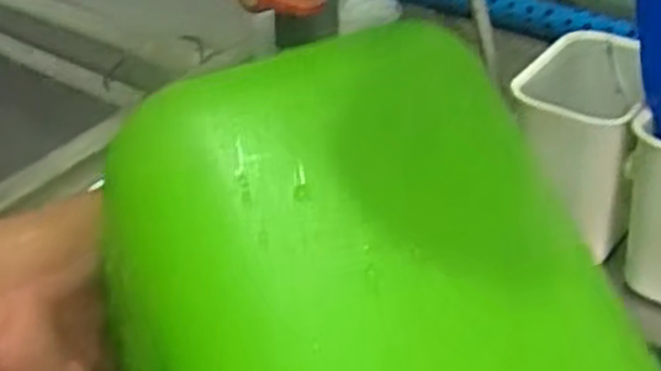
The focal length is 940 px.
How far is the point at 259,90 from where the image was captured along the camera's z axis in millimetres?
340

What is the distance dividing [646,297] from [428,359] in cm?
27.4

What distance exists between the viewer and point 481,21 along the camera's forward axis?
567 millimetres

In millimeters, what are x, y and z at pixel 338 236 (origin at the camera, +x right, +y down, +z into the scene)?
(3, 17, 323)

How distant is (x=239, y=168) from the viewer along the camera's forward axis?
332 millimetres

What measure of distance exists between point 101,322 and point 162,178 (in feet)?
0.487

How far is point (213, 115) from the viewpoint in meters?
0.334

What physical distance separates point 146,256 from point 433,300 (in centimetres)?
10.6

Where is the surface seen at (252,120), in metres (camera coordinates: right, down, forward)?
(-0.028, -0.023, 0.336)

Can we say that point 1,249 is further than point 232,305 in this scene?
Yes

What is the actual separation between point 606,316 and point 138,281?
0.171 meters

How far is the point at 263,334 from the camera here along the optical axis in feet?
1.047

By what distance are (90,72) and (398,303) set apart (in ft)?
2.855

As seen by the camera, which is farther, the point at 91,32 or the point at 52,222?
the point at 91,32

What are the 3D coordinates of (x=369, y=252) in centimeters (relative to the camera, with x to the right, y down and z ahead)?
(1.3, 2.2, 32.1)

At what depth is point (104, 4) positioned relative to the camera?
1041 millimetres

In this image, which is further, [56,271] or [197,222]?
[56,271]

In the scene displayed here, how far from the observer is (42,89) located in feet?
4.004

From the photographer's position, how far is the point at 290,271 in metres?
0.321

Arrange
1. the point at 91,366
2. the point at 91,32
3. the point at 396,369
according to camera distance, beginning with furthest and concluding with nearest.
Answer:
the point at 91,32 → the point at 91,366 → the point at 396,369

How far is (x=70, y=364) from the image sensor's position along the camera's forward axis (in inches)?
17.28

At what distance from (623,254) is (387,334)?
0.923ft

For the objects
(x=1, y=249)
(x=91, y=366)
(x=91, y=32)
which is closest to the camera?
(x=1, y=249)
